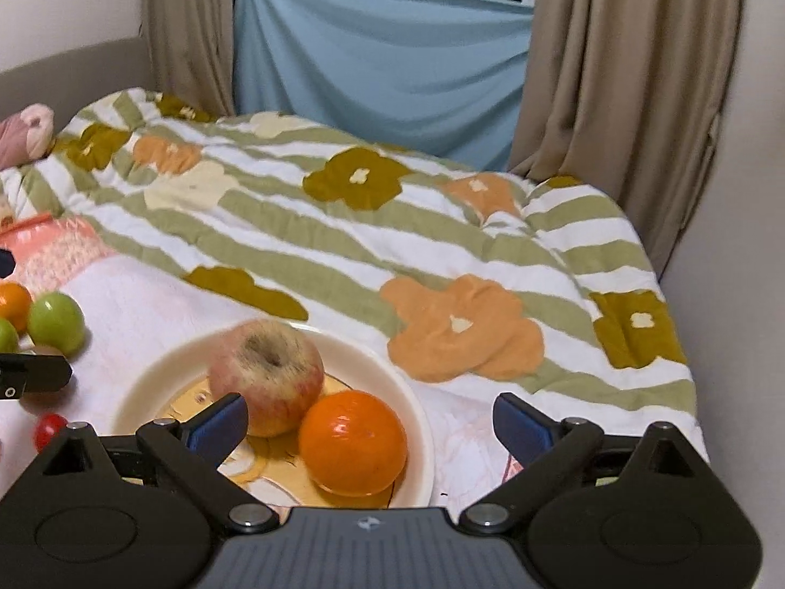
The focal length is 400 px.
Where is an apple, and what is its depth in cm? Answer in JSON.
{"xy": [267, 361], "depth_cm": 21.7}
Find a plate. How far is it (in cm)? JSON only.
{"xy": [173, 388], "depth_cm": 25.4}
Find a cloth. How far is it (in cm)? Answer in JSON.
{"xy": [630, 53], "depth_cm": 72.7}
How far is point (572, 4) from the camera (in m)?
0.72
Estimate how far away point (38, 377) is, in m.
0.22
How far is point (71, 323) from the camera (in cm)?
26.3
